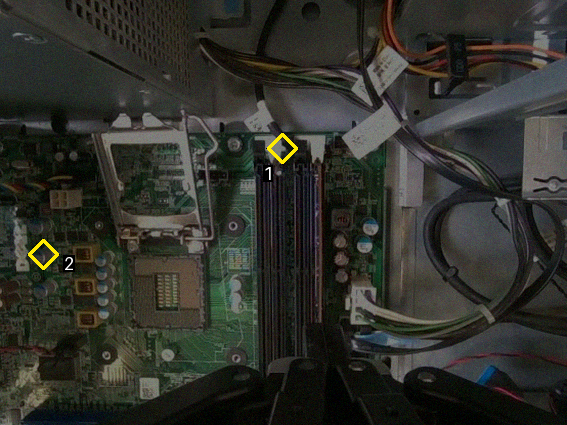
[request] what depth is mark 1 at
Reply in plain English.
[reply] Relative to the camera, mark 1 sits at a depth of 201 mm.
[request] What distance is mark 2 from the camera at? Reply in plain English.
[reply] Mark 2 lies at roughly 221 mm from the camera.
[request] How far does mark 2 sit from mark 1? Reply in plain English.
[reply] The estimated distance from mark 2 to mark 1 is 142 mm.
